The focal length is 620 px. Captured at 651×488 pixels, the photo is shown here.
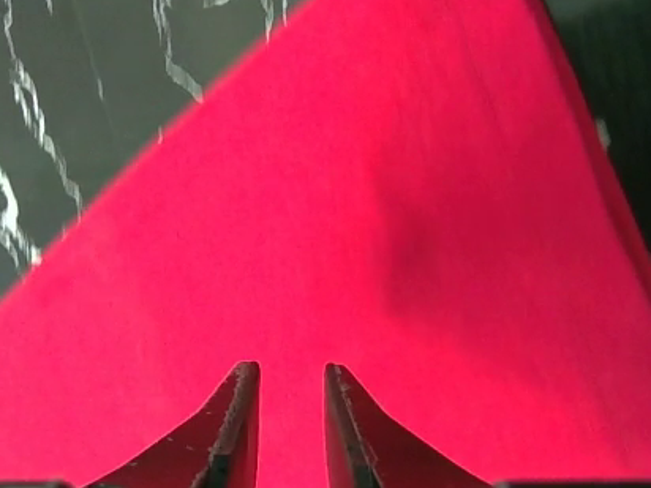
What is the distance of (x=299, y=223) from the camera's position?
0.175 m

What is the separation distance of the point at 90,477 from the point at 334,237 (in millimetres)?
173

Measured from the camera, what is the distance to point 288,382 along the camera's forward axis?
0.189 meters

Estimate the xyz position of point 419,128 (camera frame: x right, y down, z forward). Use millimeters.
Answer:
(22, -27, 150)

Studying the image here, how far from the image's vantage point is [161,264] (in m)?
0.209

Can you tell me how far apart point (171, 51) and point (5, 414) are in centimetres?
20.4

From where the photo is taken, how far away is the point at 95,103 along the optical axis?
0.209 metres

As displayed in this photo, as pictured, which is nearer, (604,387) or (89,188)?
(604,387)

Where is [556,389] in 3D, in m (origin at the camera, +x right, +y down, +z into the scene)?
(0.054, 0.034, 0.144)

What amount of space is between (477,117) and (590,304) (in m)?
0.048

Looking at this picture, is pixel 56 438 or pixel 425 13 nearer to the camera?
pixel 425 13

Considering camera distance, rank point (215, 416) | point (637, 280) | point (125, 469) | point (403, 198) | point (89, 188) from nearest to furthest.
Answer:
point (125, 469) → point (215, 416) → point (637, 280) → point (403, 198) → point (89, 188)

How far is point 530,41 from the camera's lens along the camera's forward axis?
0.134 meters

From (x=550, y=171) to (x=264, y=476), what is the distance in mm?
134

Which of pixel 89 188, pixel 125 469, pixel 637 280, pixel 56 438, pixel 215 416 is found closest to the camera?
pixel 125 469

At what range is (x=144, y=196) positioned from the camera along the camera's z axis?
8.14 inches

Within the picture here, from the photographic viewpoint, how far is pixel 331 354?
178mm

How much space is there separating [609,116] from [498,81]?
0.024 m

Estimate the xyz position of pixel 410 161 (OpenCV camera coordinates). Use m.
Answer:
(0.020, -0.020, 0.153)

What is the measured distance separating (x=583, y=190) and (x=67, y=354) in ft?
0.684

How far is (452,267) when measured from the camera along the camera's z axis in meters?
0.153

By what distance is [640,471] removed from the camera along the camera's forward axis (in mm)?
137

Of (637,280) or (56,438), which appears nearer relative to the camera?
(637,280)
